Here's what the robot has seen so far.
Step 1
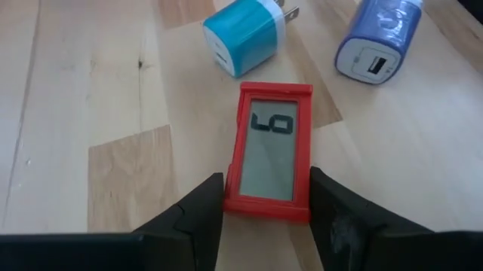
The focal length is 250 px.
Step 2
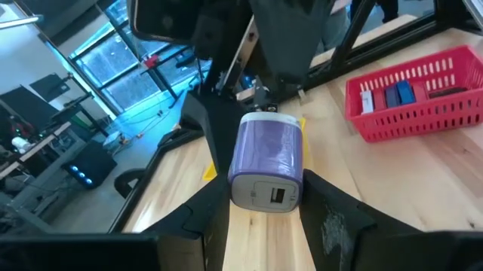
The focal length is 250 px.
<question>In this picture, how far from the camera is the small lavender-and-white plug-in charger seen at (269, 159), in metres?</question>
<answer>Relative to the camera, the small lavender-and-white plug-in charger seen at (269, 159) sits at a depth of 0.090 m.</answer>
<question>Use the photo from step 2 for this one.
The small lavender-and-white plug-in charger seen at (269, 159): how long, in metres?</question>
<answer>The overall length of the small lavender-and-white plug-in charger seen at (269, 159) works out to 0.042 m.</answer>
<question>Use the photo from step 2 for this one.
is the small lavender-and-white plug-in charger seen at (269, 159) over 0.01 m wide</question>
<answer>yes</answer>
